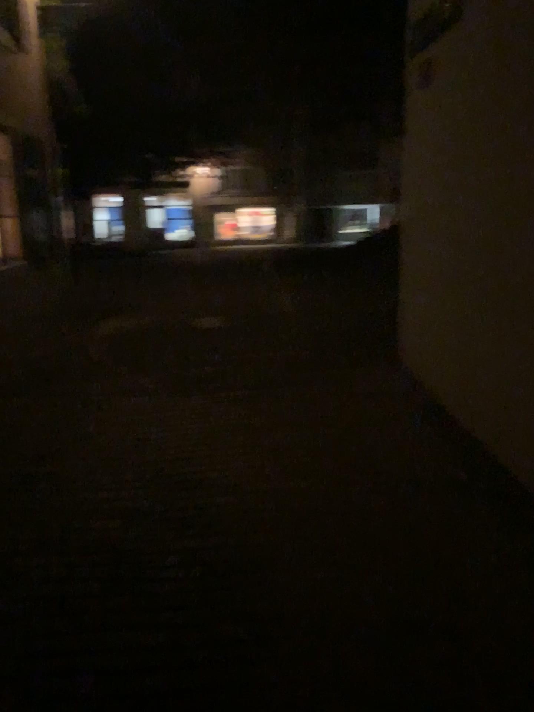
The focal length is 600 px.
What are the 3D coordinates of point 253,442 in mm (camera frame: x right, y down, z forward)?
(-80, 589, 3738)

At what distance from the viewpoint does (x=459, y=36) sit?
311 cm

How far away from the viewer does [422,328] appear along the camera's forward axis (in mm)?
3949

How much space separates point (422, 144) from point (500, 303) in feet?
5.06

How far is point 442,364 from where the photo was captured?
11.6 ft

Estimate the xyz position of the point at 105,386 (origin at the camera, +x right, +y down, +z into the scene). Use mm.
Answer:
(-1290, 310, 4812)

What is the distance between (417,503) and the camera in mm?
2891

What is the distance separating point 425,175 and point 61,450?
2.86 meters

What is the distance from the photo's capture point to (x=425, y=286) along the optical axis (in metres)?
3.86

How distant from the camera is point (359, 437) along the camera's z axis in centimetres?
372

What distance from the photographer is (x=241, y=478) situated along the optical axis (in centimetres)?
327

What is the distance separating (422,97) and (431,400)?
1979 millimetres

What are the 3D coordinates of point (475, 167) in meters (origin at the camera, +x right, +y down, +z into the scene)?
(1.04, -0.90, 2.95)

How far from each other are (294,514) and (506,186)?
179 centimetres

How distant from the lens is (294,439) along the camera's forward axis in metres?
3.74

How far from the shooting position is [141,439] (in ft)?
12.6
